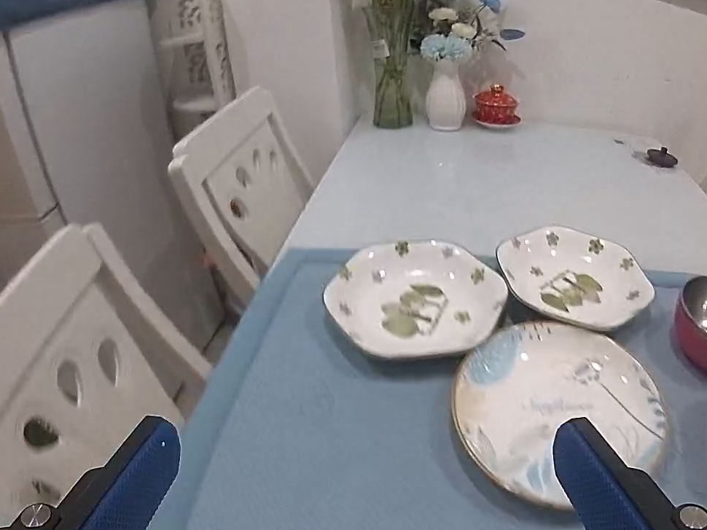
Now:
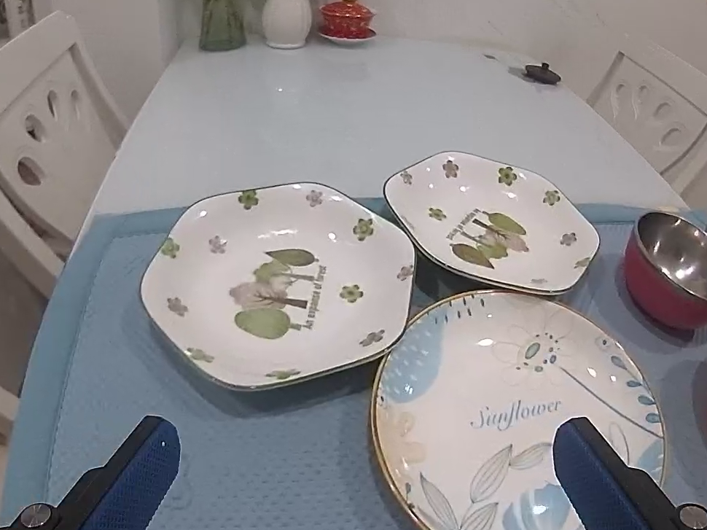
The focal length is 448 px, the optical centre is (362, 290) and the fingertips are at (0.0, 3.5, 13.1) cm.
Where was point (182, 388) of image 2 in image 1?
[339, 358]
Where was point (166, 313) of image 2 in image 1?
[338, 312]
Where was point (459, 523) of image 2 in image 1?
[497, 462]
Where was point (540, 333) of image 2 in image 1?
[589, 357]
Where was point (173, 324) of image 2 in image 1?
[341, 318]
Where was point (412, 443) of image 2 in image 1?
[479, 410]
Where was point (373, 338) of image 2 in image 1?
[468, 341]
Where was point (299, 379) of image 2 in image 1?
[415, 357]
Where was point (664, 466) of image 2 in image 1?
[662, 466]
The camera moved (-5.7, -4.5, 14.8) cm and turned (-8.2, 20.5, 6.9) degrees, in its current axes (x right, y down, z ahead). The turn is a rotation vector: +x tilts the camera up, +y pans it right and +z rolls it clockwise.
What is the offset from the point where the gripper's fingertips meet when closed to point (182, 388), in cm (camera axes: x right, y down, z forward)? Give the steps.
In image 1: (339, 358)
Lens distortion: too large to triangulate
Depth ≈ 26.1 cm
Right of the camera ≈ -11.3 cm
Down from the camera ≈ 6.2 cm
Offset = (right, down, depth) - fingertips = (-11.3, 6.2, 26.1) - (0.0, 3.5, 13.1) = (-11.3, 2.7, 13.0) cm
Would closing now pinch that exact spot? no
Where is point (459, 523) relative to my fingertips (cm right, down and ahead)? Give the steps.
In image 1: (497, 462)
Lens distortion: too large to triangulate
Depth ≈ 21.5 cm
Right of the camera ≈ 5.2 cm
Down from the camera ≈ 12.6 cm
Offset = (right, down, depth) - fingertips = (5.2, 12.6, 21.5) - (0.0, 3.5, 13.1) = (5.2, 9.1, 8.4) cm
Would closing now pinch that exact spot? no
